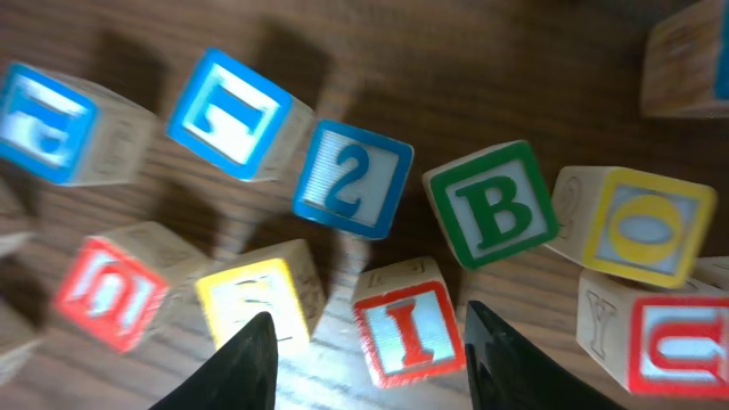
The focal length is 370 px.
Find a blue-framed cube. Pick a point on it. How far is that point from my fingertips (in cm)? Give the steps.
Where the fingertips would meet: at (360, 339), depth: about 9.5 cm
Blue-framed cube: at (358, 163), depth: about 10.9 cm
Ahead = object depth - fingertip depth = 10.9 - 9.5 = 1.4 cm
Right of the fingertips: about -0.1 cm
Down from the fingertips: about -4.7 cm
Distance = sqrt(ahead^2 + right^2 + down^2) = sqrt(1.4^2 + (-0.1)^2 + (-4.7)^2) = 4.9 cm
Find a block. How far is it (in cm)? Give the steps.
Position in the image: (401, 301)
Edge pixels: (360, 335), (452, 310)
Size in pixels = sqrt((452 - 360)^2 + (335 - 310)^2) = 95 px
Physical size: about 2.9 cm
Depth = focal length * physical size / size in pixels = 370 * 2.9 / 95 = 11.3 cm
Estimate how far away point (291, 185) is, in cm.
14.2
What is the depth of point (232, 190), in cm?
14.5
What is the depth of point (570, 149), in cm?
13.2
